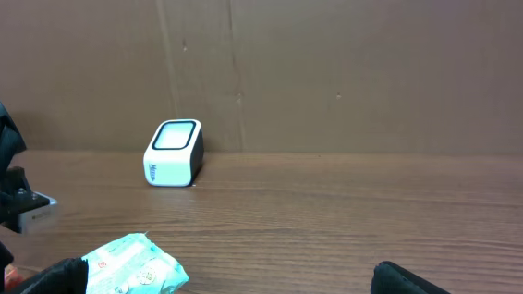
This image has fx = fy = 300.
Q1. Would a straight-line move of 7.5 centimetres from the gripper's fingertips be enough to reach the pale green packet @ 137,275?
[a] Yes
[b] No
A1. b

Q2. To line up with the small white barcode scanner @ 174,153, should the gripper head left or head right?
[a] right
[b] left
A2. b

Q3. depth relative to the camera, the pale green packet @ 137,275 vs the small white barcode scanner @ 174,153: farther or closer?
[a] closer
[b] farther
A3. a

